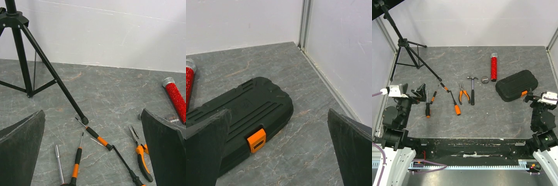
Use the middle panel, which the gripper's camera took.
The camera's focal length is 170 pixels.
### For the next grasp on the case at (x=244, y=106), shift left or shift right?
left

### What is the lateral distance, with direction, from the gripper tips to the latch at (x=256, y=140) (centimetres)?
left: 4.3 cm

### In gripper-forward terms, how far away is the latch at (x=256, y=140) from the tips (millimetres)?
around 50 mm

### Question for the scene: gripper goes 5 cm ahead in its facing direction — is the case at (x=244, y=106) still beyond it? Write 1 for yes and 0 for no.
1

